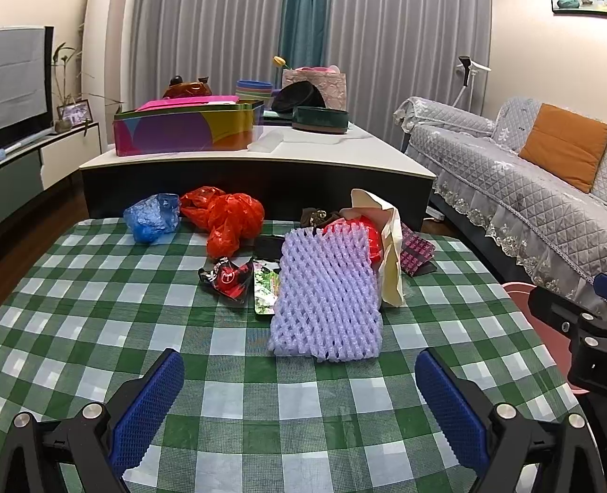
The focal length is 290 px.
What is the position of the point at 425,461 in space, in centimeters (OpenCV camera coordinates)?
(8.8, 15.1, 15.2)

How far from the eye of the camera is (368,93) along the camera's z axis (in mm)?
2002

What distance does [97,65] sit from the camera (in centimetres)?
126.2

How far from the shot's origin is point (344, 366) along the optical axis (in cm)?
22.9

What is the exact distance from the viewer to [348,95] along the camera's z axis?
201.6cm

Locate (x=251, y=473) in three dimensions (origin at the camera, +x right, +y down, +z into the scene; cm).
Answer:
(-3.4, 14.5, 14.3)

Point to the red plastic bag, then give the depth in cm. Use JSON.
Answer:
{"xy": [225, 217], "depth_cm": 33.9}

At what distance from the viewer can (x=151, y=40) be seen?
161.1 centimetres

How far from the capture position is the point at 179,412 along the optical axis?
0.174m

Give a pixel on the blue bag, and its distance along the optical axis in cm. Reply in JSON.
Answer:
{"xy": [152, 217], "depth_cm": 36.0}

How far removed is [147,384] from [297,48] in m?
2.206

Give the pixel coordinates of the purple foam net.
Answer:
[324, 295]

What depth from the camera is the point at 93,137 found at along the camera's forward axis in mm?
1348

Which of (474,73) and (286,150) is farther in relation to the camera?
(474,73)

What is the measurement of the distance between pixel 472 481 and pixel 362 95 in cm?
234.0

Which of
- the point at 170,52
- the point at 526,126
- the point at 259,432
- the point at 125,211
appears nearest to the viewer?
the point at 259,432

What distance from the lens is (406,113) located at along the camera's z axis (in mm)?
1656

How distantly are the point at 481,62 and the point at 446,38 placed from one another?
377mm

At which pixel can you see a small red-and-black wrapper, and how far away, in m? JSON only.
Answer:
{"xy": [228, 279], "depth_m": 0.284}

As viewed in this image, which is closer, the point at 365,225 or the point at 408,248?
the point at 365,225

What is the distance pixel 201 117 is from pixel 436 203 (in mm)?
1274
